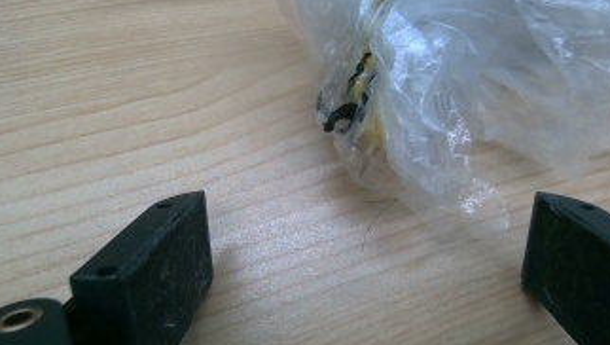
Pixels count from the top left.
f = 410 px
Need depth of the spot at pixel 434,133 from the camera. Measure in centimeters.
about 8.2 cm
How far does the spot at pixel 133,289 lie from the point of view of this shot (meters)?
about 0.063 m
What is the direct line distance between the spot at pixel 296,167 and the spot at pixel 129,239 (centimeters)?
about 5.7 cm
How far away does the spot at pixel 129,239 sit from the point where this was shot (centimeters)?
about 7.1 cm
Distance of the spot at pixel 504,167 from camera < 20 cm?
yes
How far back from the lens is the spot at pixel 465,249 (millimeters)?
about 104 mm
